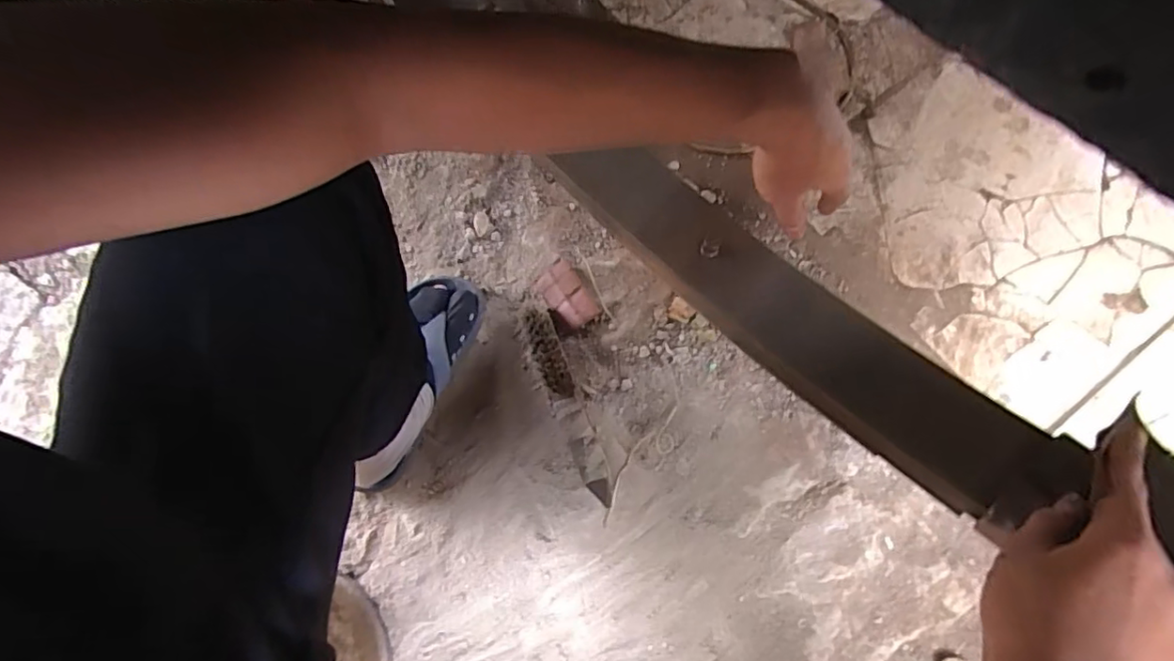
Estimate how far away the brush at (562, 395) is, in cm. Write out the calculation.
Edge pixels: (527, 309), (610, 508)
True size parallel to the image plane ≈ 23.4 cm
Size in the image = √((610 - 527)² + (508 - 309)²) = 216 px
Focal length ≈ 600 px
Distance = focal length × true size / size in the image = 600 × 23.4 / 216 = 65.0 cm
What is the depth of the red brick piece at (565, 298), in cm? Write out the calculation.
Edge pixels: (552, 263), (586, 326)
True size parallel to the image plane ≈ 8.3 cm
Size in the image = √((586 - 552)² + (326 - 263)²) = 72 px
Distance = focal length × true size / size in the image = 600 × 8.3 / 72 = 69.2 cm
